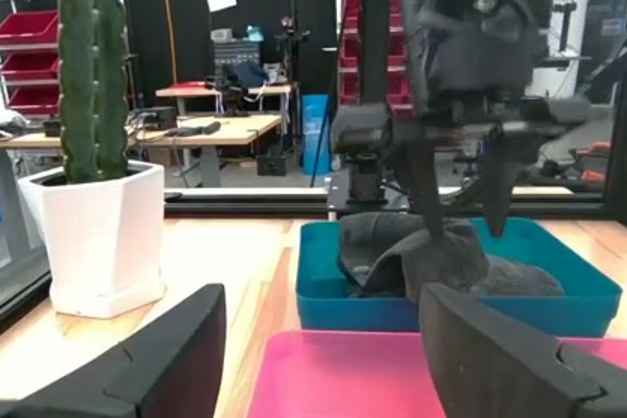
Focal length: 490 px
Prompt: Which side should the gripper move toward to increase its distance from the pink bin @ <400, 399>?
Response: left

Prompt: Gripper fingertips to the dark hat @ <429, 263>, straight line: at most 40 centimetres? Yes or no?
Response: yes

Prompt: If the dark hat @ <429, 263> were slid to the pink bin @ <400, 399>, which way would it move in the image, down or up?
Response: down

